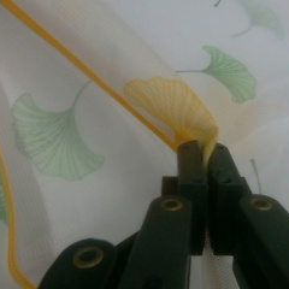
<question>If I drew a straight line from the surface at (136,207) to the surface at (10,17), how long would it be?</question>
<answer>It comes to 13.1cm.</answer>
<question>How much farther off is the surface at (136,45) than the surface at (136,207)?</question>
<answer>I'd say 3.5cm.</answer>
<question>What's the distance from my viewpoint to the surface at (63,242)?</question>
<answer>The camera is 11.8cm from the surface at (63,242).</answer>
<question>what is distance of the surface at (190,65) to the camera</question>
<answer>It's 17.3cm away.</answer>
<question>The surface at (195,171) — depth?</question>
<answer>Around 8.4cm.</answer>
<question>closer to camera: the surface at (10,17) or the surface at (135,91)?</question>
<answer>The surface at (135,91) sits closer.</answer>
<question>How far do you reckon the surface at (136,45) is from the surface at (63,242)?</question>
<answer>Around 11.9cm, point to point.</answer>
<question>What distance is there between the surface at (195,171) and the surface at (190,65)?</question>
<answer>Best guess: 10.9cm.</answer>
